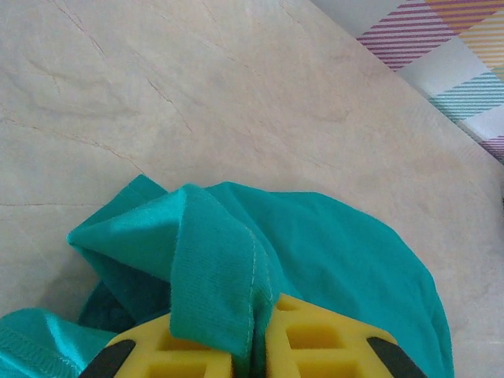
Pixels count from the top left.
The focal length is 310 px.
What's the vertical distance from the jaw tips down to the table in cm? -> The drop is 13.0 centimeters.
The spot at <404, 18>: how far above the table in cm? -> It's 5.0 centimeters up.
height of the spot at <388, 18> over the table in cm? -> It's 3.9 centimeters up.
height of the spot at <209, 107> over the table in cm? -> It's 0.0 centimeters up.
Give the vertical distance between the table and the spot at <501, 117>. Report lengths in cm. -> It's 4.4 centimeters up.
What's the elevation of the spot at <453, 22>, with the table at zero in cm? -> Its height is 8.3 centimeters.
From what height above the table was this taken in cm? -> The camera is at 21.4 centimeters.
